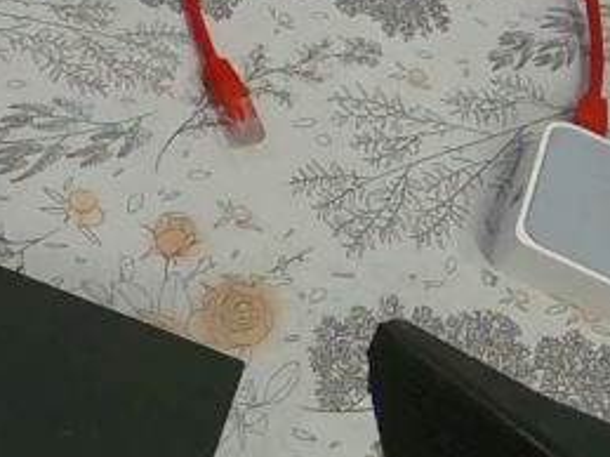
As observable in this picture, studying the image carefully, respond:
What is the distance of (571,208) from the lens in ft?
1.411

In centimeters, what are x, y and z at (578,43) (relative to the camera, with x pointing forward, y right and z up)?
(51.4, 12.5, 8.8)

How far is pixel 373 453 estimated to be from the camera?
375mm

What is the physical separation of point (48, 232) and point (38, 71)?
0.078m

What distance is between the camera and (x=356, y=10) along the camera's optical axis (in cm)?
48.4

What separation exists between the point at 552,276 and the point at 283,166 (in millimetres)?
113

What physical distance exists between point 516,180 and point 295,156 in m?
0.092

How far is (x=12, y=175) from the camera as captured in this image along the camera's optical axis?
38.5 cm

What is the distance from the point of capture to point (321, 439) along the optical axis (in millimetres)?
371

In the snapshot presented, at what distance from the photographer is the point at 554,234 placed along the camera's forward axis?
42.1 cm

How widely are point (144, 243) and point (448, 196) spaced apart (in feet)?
0.436

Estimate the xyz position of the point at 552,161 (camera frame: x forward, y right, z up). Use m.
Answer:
(0.440, 0.097, 0.028)

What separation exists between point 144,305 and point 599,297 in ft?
0.587

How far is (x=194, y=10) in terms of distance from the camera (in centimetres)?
44.8

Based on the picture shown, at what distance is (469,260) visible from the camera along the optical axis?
431 millimetres

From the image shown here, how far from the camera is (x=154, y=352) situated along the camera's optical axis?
33.4 cm

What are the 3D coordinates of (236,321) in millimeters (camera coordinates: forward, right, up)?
(384, -27, -35)

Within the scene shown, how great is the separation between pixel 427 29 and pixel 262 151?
11.5 centimetres
